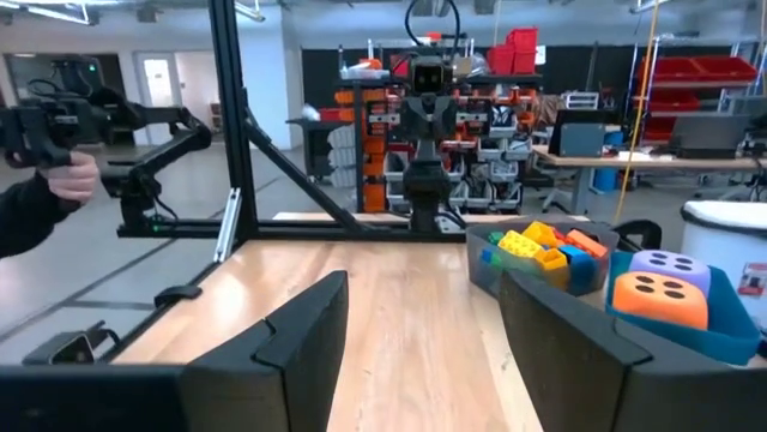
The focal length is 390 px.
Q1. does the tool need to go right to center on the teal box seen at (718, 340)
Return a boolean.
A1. True

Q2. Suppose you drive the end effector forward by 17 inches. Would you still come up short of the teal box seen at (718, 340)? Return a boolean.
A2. False

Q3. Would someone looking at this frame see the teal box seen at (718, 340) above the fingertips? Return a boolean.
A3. False

